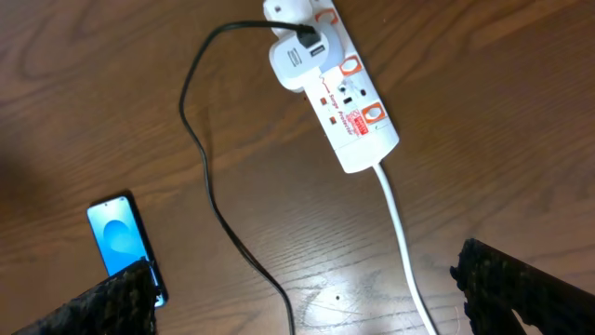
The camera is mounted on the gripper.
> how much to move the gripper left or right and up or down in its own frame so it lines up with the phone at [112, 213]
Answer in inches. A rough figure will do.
Left by 10 inches / down by 6 inches
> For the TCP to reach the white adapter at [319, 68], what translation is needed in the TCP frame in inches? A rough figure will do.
Right by 1 inch; up by 1 inch; forward by 9 inches
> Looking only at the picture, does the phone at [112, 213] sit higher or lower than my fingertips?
Higher
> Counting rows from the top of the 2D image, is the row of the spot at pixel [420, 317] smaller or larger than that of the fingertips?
Larger
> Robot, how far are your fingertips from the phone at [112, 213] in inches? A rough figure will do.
15 inches
